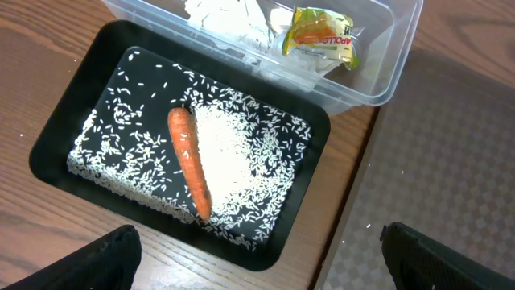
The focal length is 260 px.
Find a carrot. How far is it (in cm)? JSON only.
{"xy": [189, 161], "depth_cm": 28.4}
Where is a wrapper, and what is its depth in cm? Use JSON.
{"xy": [323, 32], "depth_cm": 29.8}
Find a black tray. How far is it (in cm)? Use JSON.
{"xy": [55, 145], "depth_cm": 28.1}
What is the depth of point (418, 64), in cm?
34.5
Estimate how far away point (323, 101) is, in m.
0.285
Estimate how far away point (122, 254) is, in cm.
8.4
